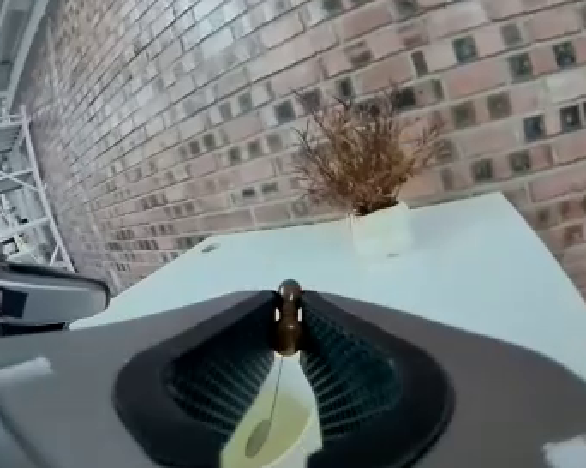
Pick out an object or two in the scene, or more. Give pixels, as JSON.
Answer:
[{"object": "spoon", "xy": [259, 431]}]

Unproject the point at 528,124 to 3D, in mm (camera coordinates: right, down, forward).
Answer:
(447, -177, 356)

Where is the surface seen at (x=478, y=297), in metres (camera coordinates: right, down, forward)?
(0.202, 0.079, 0.257)

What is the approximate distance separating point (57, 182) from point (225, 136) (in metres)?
1.69

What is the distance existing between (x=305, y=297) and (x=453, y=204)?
484 millimetres

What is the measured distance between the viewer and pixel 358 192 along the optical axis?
366 millimetres

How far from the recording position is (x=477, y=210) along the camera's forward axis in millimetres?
417

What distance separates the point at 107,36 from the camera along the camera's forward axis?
70.4 centimetres

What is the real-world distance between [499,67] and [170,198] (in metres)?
1.00

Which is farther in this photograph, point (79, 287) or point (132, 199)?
point (132, 199)

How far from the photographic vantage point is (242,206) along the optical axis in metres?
0.74

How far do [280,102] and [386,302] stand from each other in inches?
18.73

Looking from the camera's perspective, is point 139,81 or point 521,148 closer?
point 521,148

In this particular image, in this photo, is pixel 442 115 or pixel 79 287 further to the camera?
pixel 442 115

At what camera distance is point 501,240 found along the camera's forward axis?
0.32 meters

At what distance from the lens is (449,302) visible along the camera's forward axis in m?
0.27

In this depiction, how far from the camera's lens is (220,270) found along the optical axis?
574mm

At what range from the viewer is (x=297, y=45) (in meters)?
0.47
